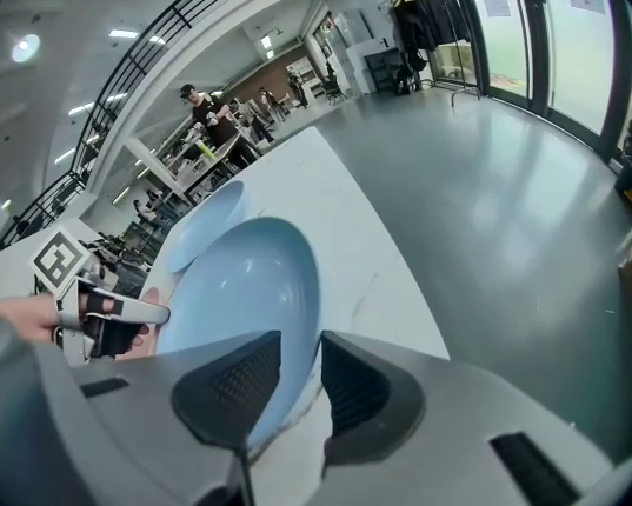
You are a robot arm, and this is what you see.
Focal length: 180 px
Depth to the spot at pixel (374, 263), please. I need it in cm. ~15.3 centimetres.
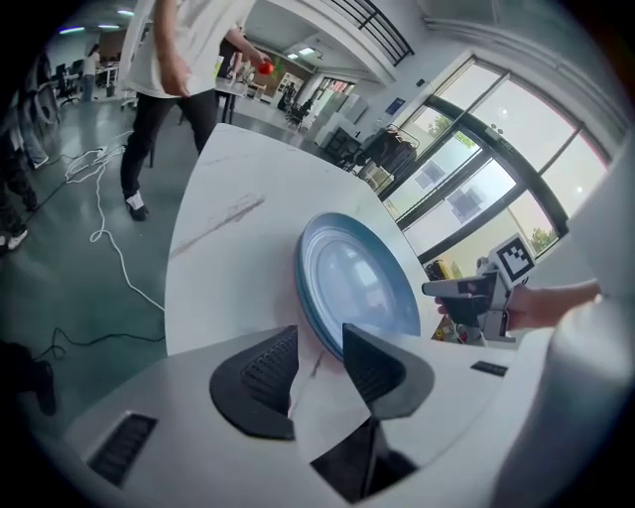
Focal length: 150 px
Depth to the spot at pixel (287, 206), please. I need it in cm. ~27.3 centimetres.
